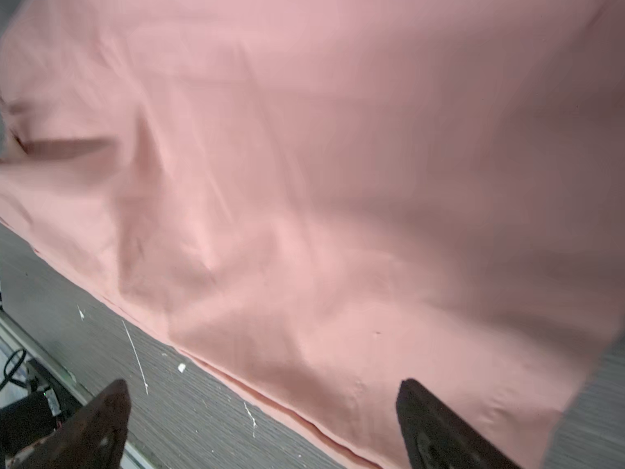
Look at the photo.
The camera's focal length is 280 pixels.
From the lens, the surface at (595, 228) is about 12.3 cm away.
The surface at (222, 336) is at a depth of 19.3 cm.
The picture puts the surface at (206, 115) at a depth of 18.1 cm.
